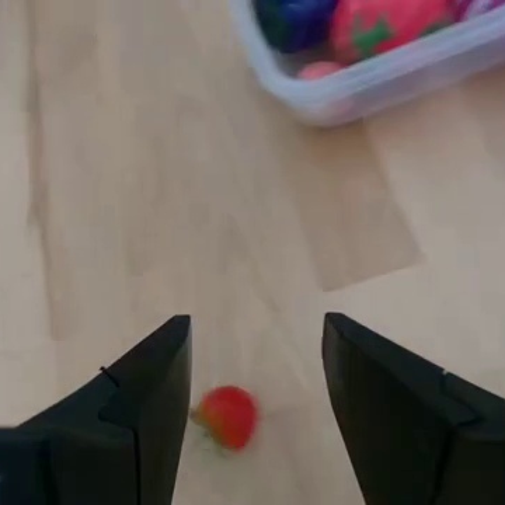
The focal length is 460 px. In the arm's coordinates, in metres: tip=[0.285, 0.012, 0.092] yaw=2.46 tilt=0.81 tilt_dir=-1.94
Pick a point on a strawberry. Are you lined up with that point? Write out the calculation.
Strawberry: at (225, 414)
Spot straight below the gripper: (308, 384)
Gap right in the image ≈ -0.034 m
Gap up in the image ≈ -0.014 m
Image right, in the arm's axes = (cos(yaw), sin(yaw)) = (cos(2.46), sin(2.46)) = (-0.777, 0.630)
Image up, in the arm's axes = (-sin(yaw), cos(yaw)) = (-0.630, -0.777)
Move = gap right * image right + gap up * image up = -0.034 * (-0.777, 0.630) + (-0.014) * (-0.630, -0.777) = (0.035, -0.011) m
Goal = tip + move = (0.285, 0.012) + (0.035, -0.011) = (0.320, 0.001) m
Length of the move = sqrt(0.035^2 + (-0.011)^2) = 0.037 m
Lined up (within 0.02 m)? 0.037 >= 0.02, so no
